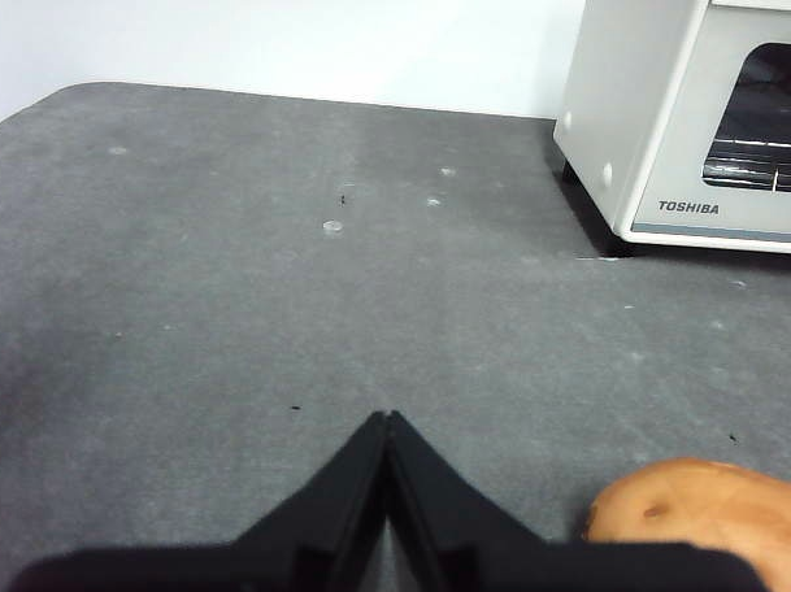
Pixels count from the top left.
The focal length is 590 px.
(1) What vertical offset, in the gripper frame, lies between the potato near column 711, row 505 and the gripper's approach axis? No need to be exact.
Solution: 57 mm down.
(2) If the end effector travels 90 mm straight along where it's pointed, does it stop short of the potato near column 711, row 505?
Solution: No.
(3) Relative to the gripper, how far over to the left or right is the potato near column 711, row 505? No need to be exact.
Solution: 106 mm to the right.
